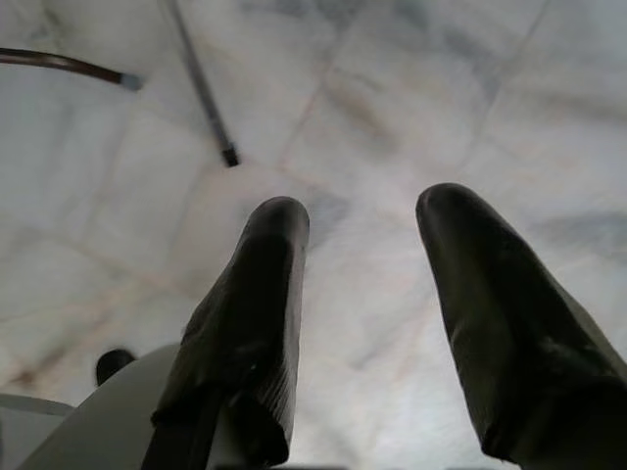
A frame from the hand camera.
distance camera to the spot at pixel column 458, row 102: 657 mm
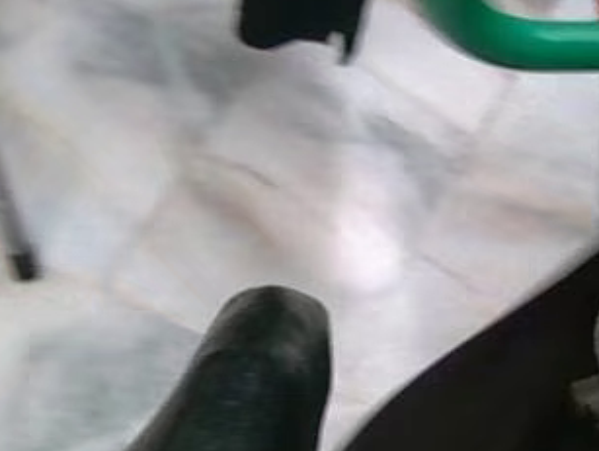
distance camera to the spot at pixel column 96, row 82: 977 mm
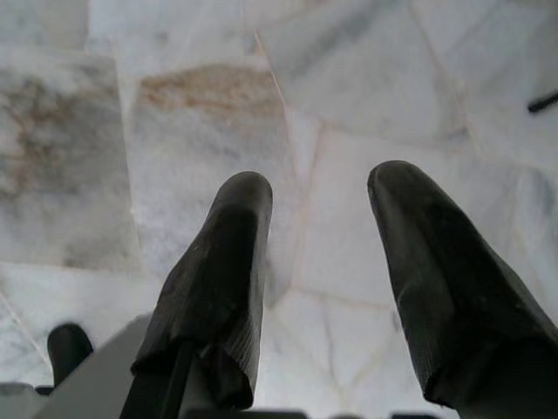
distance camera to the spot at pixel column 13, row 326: 633 mm
